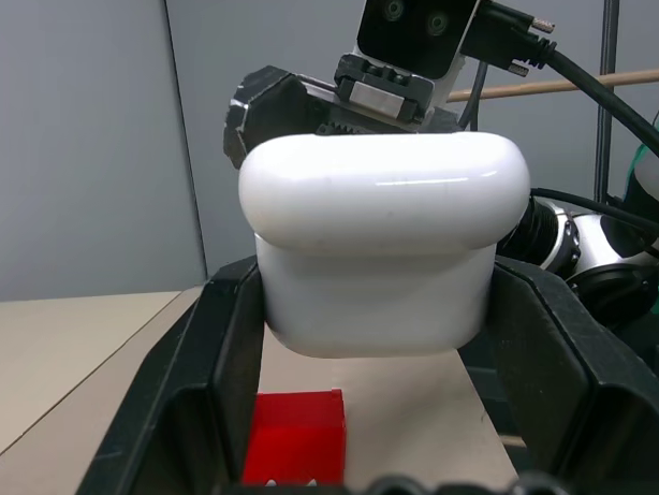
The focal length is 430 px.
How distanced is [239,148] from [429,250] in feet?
0.216

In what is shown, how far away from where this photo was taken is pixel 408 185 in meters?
0.071

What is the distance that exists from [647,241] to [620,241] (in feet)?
0.051

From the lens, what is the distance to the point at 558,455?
2.55 inches

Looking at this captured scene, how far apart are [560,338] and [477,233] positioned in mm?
21

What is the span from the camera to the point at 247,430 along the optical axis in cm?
7.5

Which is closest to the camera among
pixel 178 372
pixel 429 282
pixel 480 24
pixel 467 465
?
pixel 178 372

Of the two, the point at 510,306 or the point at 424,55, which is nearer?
the point at 510,306

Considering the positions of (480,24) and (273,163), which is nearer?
(273,163)

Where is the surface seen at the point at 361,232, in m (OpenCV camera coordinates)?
(0.006, -0.003, 0.073)

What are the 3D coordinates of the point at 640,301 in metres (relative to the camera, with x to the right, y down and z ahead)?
(0.216, 0.037, 0.287)

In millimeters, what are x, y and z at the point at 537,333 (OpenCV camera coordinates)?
(35, 14, 70)

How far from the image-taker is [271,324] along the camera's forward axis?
9.4 cm

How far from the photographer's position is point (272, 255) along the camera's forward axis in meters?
0.084

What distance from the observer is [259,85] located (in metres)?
0.120

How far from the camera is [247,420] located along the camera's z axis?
7.6cm

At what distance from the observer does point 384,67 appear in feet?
0.470

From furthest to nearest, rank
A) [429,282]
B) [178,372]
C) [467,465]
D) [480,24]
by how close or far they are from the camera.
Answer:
[467,465] > [480,24] > [429,282] > [178,372]

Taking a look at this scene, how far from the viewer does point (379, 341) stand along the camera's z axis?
0.296 ft

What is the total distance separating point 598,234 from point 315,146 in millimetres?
299

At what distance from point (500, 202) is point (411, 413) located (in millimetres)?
298

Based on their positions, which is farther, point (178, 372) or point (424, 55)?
point (424, 55)
